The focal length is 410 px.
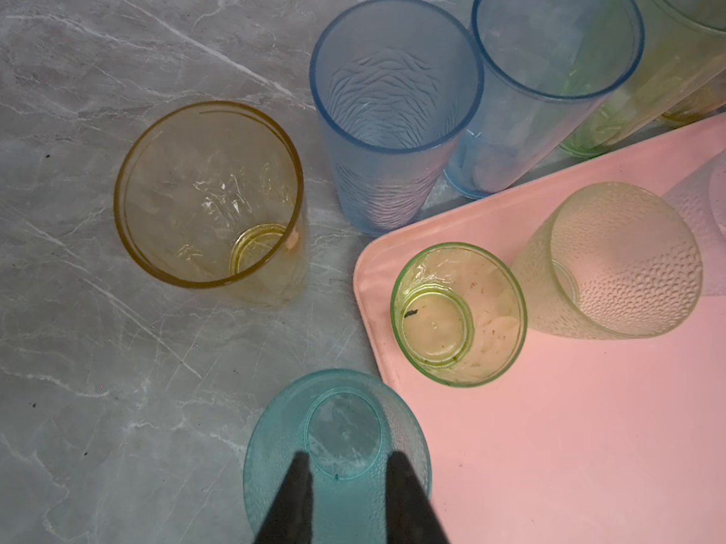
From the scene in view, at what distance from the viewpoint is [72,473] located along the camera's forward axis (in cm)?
27.7

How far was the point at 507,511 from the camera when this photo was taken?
0.902 ft

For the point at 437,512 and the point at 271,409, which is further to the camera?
the point at 437,512

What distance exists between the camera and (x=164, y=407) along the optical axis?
0.287 m

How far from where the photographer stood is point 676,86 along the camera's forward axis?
0.236 metres

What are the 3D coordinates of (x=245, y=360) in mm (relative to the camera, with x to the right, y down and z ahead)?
(-85, 59, 295)

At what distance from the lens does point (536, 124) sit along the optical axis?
20.5 centimetres

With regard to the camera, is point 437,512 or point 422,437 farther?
point 437,512

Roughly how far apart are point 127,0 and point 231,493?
408mm

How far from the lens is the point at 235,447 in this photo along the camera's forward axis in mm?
282

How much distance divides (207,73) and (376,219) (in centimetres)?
20.7

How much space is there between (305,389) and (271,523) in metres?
0.108

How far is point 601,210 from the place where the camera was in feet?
0.710

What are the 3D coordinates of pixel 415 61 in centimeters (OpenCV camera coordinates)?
(2.9, -11.2, 22.3)

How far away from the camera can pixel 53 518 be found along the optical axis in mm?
271

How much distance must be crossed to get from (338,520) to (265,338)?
0.149m

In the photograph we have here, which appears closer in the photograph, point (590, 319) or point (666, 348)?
point (590, 319)

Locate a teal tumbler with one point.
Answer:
[336,422]
